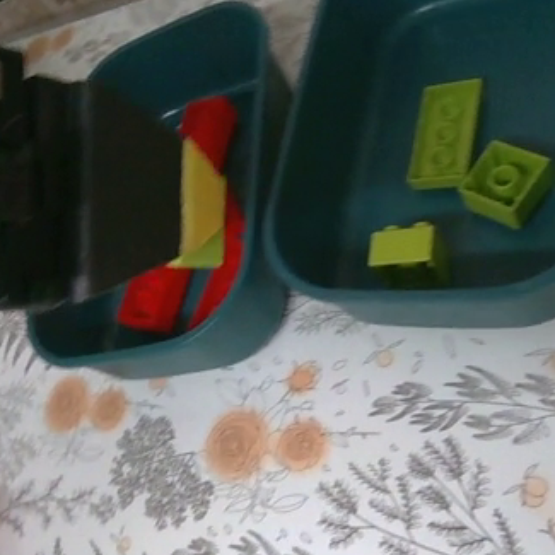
Operator: Which side should I shove the green brick @ (511, 180) from, left or right, so it slides out of the frame across the more distant side edge?
Robot: right
Operator: Swinging the camera to the right, is the green brick @ (511, 180) lost from view earlier or later than the middle of the current shot?
Robot: later
